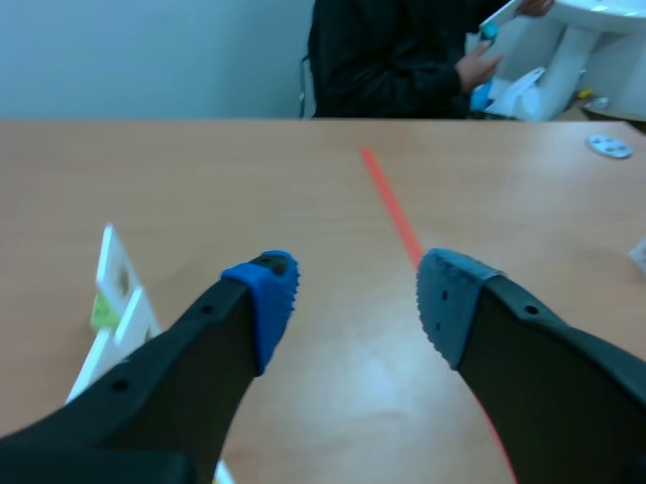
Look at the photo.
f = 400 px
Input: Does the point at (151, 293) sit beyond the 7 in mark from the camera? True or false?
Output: true
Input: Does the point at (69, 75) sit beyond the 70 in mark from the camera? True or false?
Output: false
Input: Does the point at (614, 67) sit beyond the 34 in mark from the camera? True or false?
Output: true
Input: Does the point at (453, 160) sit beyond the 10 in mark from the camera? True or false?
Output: true
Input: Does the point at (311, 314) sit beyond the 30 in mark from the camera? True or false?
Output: false
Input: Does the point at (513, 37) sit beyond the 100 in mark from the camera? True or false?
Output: false
